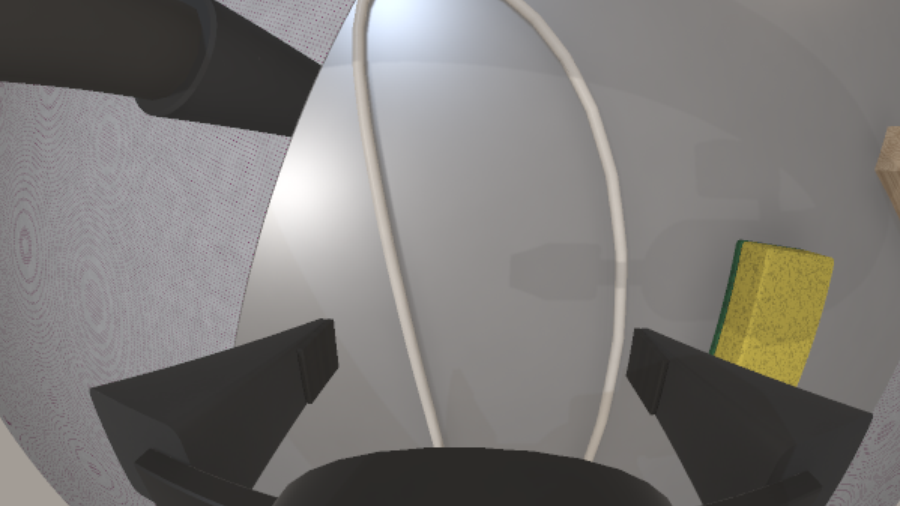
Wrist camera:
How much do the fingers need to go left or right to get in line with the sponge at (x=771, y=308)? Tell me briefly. Maybe 6.6 inches to the right.
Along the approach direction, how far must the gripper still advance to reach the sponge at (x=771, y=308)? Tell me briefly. The sponge at (x=771, y=308): 2.6 inches.
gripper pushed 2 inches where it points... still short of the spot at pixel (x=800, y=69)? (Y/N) Y.
